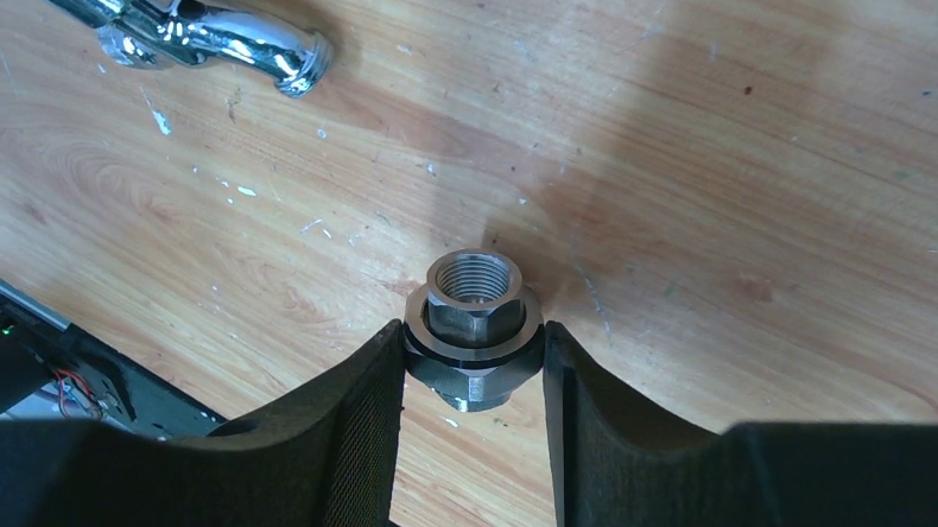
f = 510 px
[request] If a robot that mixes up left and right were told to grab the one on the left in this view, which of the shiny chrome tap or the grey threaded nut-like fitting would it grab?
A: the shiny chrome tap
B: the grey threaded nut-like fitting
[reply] B
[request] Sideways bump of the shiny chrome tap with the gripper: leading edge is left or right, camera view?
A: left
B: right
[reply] A
